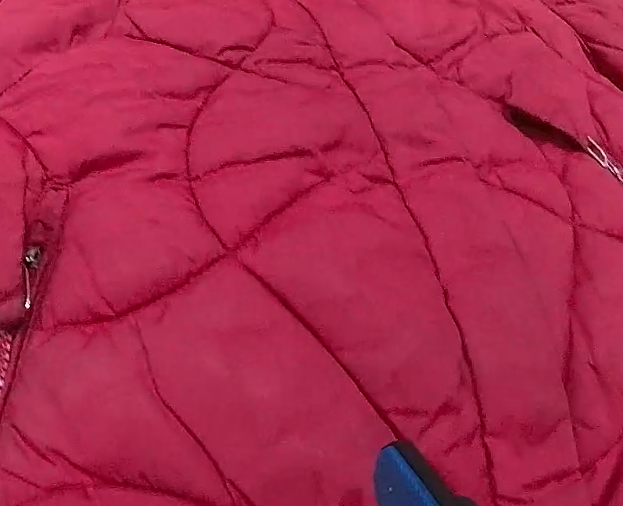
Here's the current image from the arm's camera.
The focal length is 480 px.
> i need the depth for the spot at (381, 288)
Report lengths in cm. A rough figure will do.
17 cm
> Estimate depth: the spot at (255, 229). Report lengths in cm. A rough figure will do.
17 cm
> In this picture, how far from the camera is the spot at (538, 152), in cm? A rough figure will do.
24 cm
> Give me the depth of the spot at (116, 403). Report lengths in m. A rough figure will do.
0.13 m
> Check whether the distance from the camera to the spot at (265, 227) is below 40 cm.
yes
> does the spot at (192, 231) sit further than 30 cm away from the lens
no
